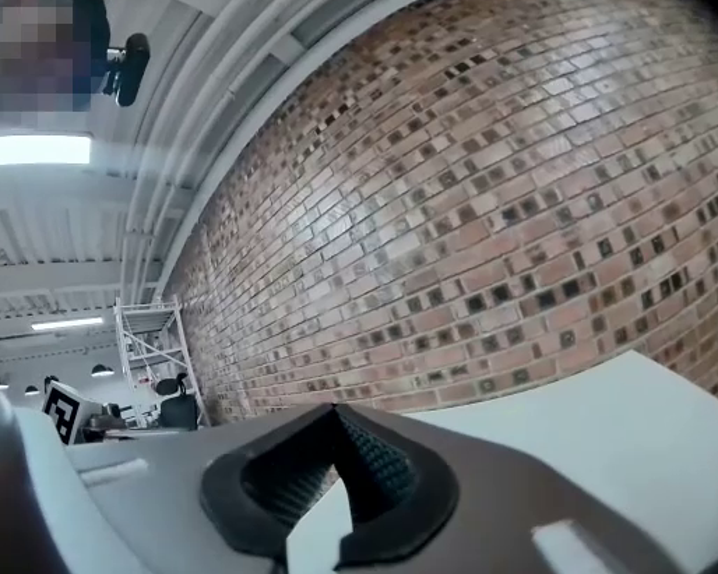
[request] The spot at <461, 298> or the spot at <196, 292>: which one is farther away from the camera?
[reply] It would be the spot at <196, 292>.
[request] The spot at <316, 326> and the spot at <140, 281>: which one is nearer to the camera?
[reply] The spot at <316, 326>, by the look of it.
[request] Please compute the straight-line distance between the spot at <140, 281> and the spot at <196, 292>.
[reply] About 163.8 cm.
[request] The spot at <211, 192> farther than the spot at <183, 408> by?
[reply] by 26.2 cm
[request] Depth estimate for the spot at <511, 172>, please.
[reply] Roughly 50.4 cm from the viewpoint.
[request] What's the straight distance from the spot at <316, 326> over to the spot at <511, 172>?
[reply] 85.1 cm
